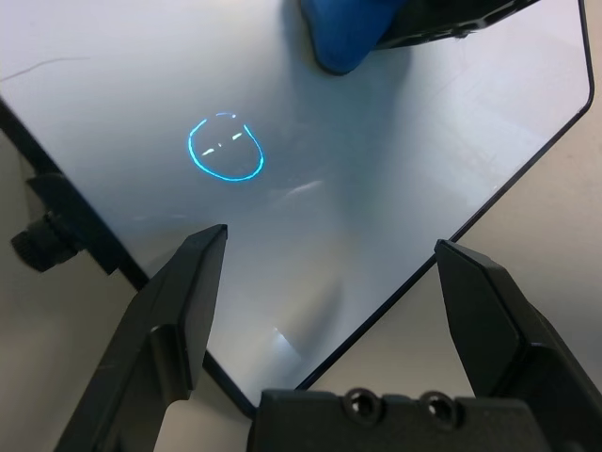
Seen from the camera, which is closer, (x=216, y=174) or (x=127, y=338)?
(x=127, y=338)

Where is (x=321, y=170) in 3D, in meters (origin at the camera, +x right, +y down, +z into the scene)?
(0.009, -0.025, 0.161)

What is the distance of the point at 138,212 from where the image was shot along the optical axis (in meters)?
0.126

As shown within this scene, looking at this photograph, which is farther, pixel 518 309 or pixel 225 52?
pixel 225 52

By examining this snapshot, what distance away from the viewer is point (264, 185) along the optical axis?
0.148m

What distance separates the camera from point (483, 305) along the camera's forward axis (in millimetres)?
98

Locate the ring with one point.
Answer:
(227, 151)

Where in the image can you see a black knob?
[38, 240]

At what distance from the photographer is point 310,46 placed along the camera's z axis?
0.156 metres

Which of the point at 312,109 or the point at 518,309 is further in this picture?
the point at 312,109

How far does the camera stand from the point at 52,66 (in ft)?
0.370

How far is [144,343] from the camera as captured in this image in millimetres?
68

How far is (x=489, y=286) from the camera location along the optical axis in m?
0.096

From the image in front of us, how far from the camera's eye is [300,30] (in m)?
0.153

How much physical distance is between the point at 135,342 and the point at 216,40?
11.3 centimetres

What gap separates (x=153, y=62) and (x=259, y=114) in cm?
4.1

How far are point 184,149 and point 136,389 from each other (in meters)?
0.089

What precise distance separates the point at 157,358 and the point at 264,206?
84 millimetres

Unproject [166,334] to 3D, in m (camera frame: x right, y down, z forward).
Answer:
(-0.026, 0.021, 0.072)
